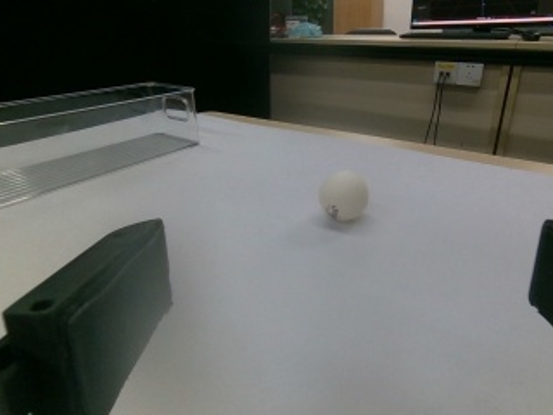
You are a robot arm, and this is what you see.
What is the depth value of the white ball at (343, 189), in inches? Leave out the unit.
11.3
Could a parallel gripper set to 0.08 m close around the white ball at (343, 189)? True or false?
True.
